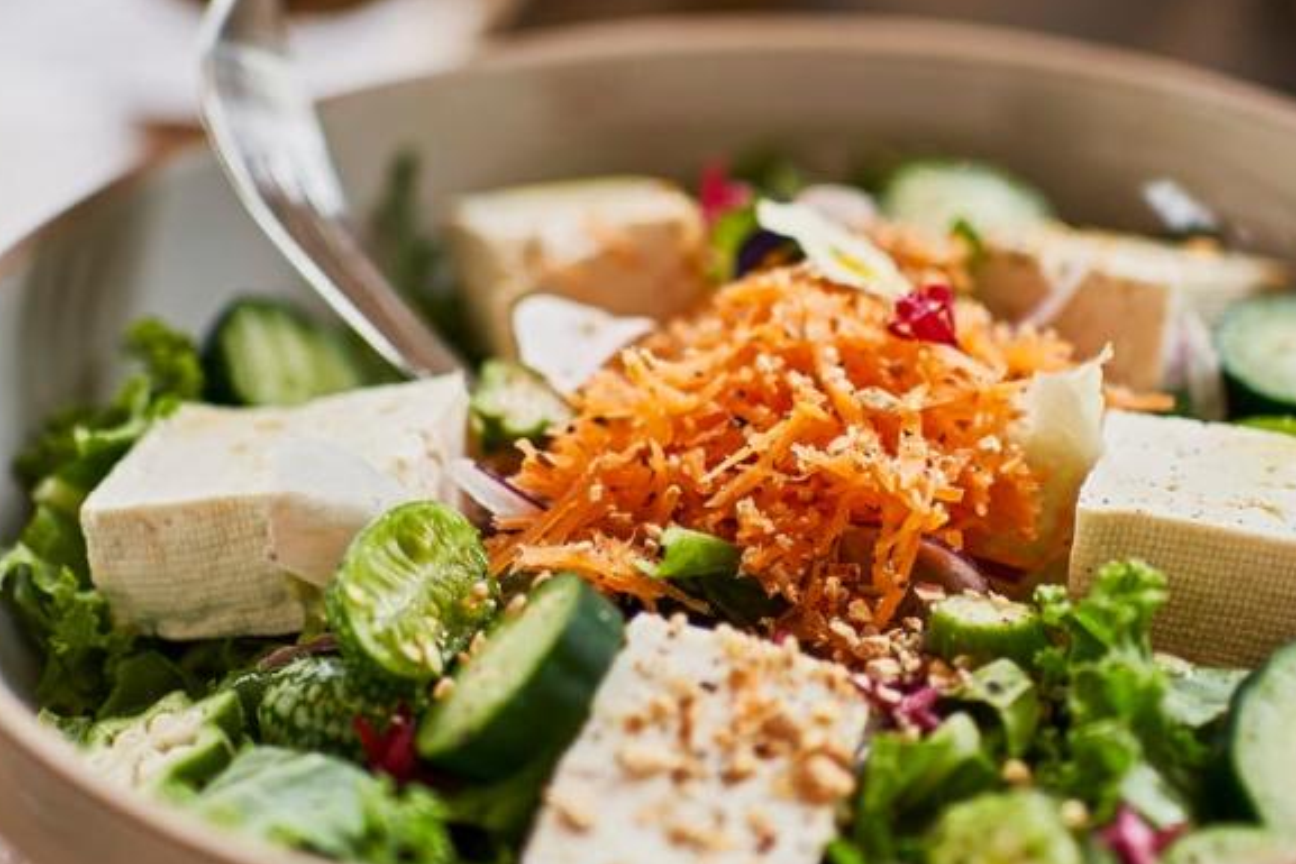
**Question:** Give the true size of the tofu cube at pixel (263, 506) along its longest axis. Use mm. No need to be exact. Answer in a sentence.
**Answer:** Lengthwise, the tofu cube at pixel (263, 506) comes in at around 60 mm.

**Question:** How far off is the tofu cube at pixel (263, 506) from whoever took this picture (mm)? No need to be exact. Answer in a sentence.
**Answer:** The camera is separated from the tofu cube at pixel (263, 506) by 477 mm.

